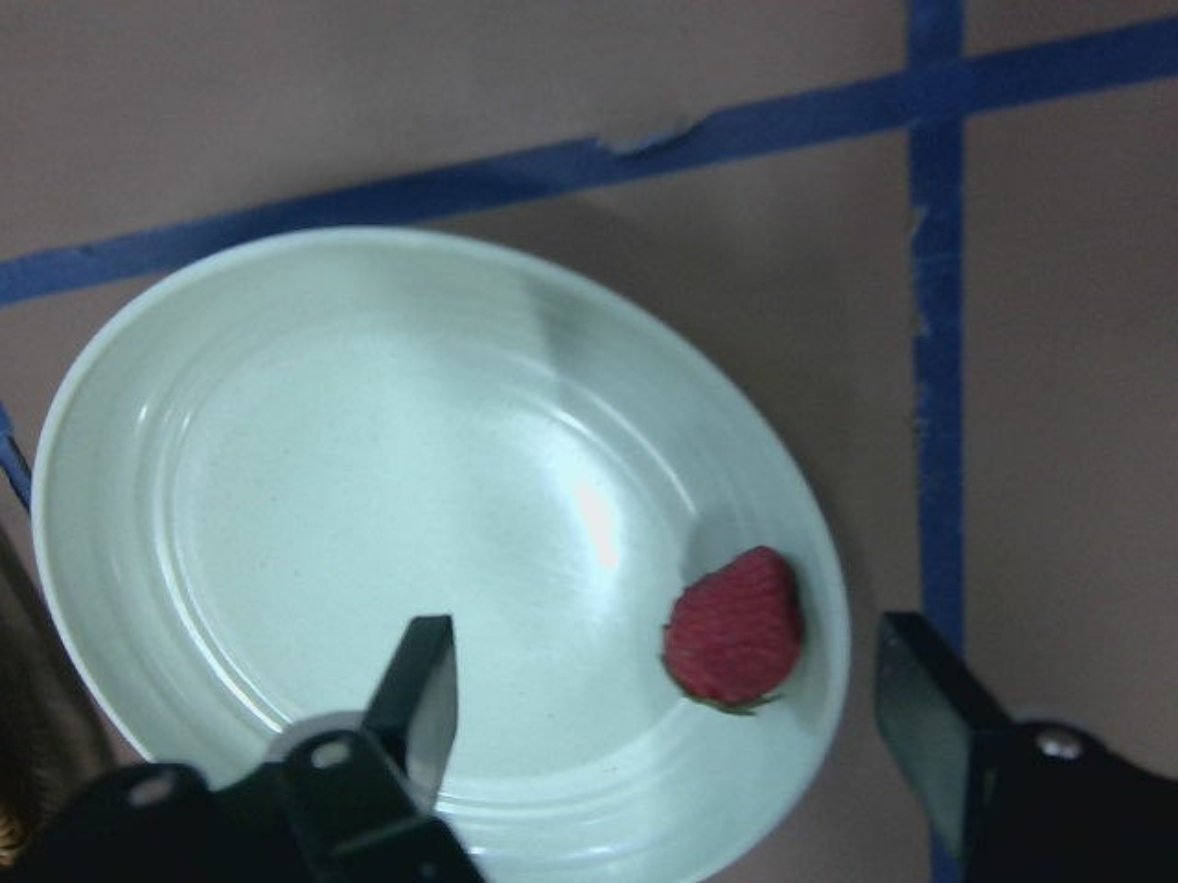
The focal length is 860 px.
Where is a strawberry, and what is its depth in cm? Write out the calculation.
Pixel: (733, 630)
Endpoints: (674, 678), (795, 601)
Apparent span = √((795 - 674)² + (678 - 601)²) = 143 px
Real span ≈ 3.4 cm
Depth = focal length · real span / apparent span = 860 · 3.4 / 143 = 20.4 cm
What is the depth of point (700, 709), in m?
0.223
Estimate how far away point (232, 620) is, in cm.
23.7
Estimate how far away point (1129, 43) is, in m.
0.150
